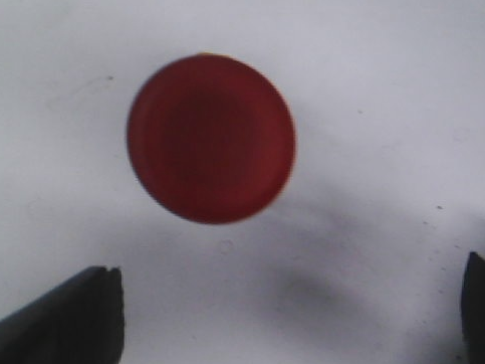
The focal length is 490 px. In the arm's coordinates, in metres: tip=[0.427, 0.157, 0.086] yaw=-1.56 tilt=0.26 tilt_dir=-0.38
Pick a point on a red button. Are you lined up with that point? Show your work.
Red button: at (211, 139)
Going straight down, the gripper lands at: (269, 248)
Offset right in the image: about -0.020 m
Offset up in the image: about 0.043 m
Image right, in the arm's axes = (cos(yaw), sin(yaw)) = (cos(-1.56), sin(-1.56)) = (0.011, -1.000)
Image up, in the arm's axes = (-sin(yaw), cos(yaw)) = (1.000, 0.011)
Move = offset right * image right + offset up * image up = -0.020 * (0.011, -1.000) + 0.043 * (1.000, 0.011) = (0.043, 0.020) m
Target = tip + move = (0.427, 0.157) + (0.043, 0.020) = (0.470, 0.177) m
Length of the move = sqrt(0.043^2 + 0.020^2) = 0.047 m
Lined up (within 0.02 m)? 0.047 >= 0.02, so no
